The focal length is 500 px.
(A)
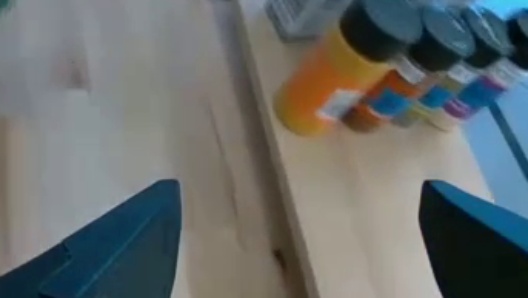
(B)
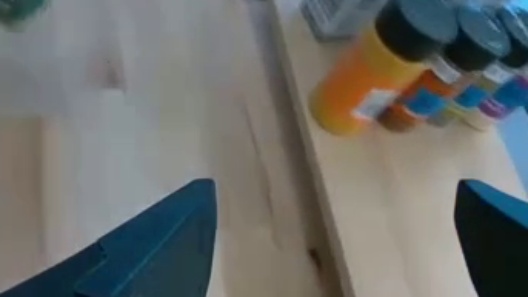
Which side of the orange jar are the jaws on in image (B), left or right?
left
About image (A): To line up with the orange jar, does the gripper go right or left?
right
